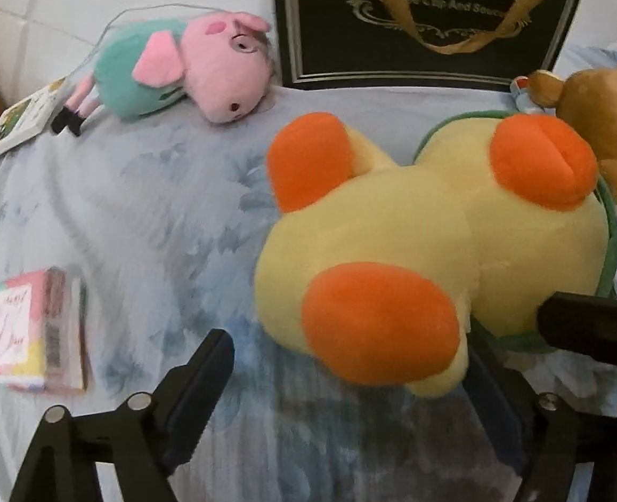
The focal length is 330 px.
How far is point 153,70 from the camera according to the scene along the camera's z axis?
213 millimetres

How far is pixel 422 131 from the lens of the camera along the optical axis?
22.7 centimetres

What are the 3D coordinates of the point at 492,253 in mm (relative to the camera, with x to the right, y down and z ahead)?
(61, 1, 97)

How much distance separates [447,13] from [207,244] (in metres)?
0.25

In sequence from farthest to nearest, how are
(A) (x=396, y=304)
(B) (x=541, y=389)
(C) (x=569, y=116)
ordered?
(C) (x=569, y=116) → (B) (x=541, y=389) → (A) (x=396, y=304)

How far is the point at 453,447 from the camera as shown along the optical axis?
127 mm

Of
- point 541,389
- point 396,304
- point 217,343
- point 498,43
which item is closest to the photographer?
point 396,304

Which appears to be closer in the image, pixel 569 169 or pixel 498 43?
pixel 569 169

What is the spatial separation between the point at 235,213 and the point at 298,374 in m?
0.10

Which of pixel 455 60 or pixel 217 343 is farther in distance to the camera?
pixel 455 60

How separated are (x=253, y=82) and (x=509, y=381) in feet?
0.81

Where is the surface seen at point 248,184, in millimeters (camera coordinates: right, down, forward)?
(-40, -44, 212)

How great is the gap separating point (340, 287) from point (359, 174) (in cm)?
5.5

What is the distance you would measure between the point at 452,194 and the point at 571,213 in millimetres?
46

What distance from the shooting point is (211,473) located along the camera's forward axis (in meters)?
0.13

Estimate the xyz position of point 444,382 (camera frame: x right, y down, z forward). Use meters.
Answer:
(0.039, 0.039, 0.086)

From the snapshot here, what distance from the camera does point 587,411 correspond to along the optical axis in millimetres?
120

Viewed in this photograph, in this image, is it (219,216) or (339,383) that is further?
(219,216)

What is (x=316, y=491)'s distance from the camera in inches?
4.82

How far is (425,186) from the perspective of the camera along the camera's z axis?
103mm

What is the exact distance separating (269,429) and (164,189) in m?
0.17

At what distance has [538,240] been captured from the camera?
9.0 centimetres

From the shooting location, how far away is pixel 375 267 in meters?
0.09
